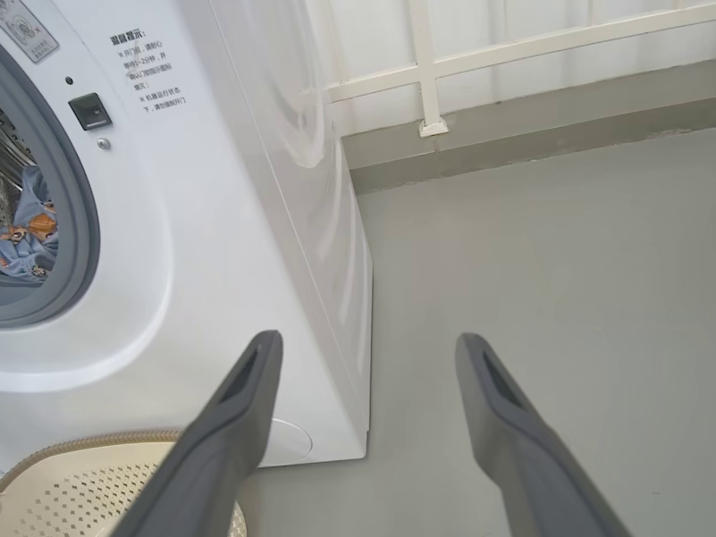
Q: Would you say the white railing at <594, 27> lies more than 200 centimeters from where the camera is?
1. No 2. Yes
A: 1.
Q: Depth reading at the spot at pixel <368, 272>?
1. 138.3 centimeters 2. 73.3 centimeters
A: 2.
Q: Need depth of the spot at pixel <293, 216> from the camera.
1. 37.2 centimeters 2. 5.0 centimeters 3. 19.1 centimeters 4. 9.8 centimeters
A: 1.
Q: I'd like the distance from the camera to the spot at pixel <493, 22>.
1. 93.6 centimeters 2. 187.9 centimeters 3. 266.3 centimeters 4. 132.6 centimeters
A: 1.
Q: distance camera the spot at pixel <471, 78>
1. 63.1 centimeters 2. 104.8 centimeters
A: 2.
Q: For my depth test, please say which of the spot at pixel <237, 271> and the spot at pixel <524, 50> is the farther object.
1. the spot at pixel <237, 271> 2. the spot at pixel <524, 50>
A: 2.
